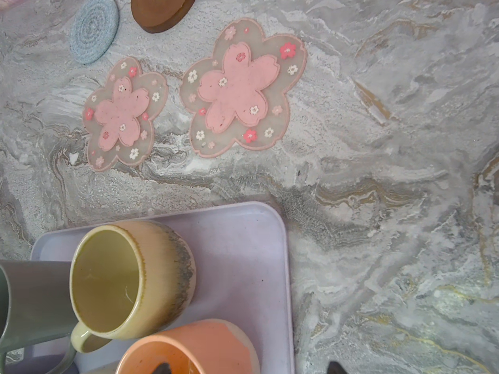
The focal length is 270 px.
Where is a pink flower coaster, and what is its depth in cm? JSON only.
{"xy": [234, 86], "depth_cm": 30.3}
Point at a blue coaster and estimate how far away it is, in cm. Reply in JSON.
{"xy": [95, 23], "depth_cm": 41.0}
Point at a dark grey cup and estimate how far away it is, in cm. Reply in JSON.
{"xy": [16, 301], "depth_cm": 22.9}
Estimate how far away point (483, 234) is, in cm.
20.1
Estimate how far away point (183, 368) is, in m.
0.247
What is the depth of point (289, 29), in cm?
28.5
